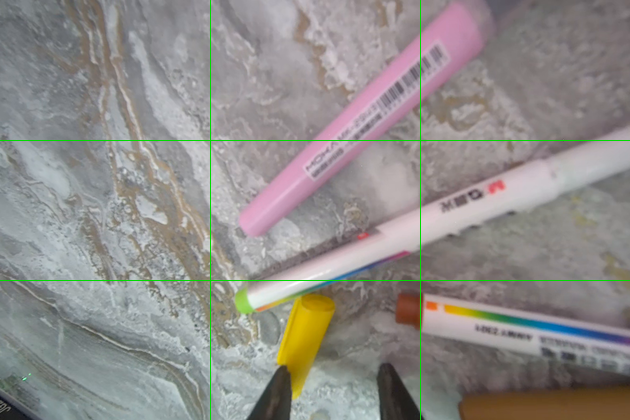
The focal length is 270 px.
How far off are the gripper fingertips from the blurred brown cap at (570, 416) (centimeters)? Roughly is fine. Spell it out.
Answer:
seven centimetres
